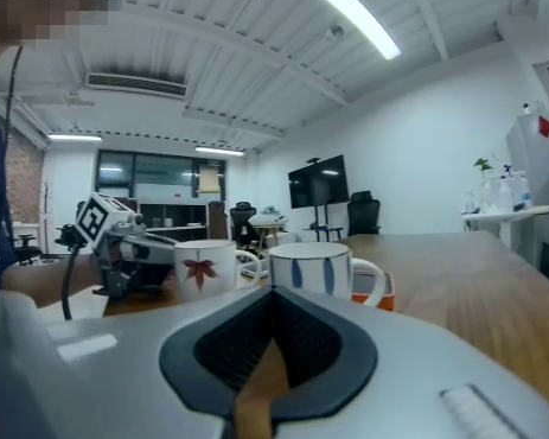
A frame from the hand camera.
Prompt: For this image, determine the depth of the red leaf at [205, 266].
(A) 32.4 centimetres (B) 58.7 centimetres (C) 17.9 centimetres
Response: C

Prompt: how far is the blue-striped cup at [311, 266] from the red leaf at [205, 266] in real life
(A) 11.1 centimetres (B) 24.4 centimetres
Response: A

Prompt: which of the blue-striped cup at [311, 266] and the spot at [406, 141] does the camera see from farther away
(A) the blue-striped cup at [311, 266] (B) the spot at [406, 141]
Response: B

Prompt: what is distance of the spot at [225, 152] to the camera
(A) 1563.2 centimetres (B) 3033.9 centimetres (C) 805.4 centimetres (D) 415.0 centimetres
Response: D

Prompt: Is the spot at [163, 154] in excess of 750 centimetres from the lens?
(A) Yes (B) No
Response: B

